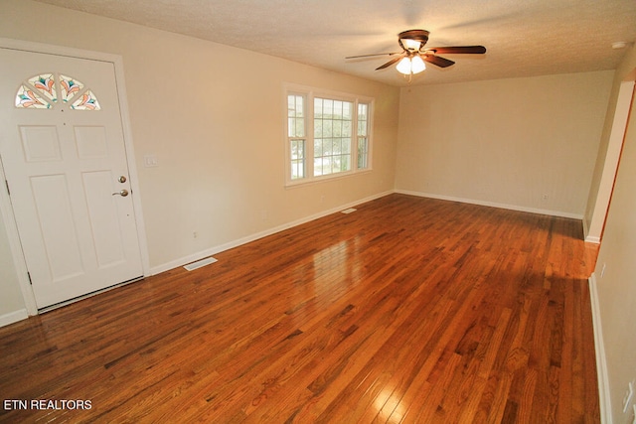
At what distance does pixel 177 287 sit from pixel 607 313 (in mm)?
3702

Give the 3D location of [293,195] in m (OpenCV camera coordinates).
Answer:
(-0.40, -0.28, 4.96)

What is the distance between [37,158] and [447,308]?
3.79 metres

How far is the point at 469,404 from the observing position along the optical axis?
1.77 m

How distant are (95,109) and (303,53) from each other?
2.48 m

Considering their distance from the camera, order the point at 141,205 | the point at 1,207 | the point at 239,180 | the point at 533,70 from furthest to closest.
the point at 533,70, the point at 239,180, the point at 141,205, the point at 1,207

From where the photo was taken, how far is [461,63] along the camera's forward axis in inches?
176

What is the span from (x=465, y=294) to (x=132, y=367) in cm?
289

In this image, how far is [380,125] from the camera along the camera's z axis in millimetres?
6711

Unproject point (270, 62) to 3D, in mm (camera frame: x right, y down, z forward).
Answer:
(-653, -2075, 4145)

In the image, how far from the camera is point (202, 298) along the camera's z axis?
291 centimetres

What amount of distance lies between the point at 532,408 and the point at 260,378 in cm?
164

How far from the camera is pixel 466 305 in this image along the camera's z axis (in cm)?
279

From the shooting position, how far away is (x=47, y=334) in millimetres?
2393

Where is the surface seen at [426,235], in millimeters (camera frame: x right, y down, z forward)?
(1676, 367, 4617)

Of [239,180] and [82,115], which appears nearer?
[82,115]

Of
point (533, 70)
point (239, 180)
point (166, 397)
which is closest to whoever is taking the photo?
point (166, 397)

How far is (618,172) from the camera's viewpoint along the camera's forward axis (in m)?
3.04

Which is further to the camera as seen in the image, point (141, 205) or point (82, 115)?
point (141, 205)

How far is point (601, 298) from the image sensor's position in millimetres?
2525

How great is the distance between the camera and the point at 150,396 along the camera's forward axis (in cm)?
183

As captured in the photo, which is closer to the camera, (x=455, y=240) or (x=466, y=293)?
(x=466, y=293)

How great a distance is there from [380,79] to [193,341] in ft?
18.6
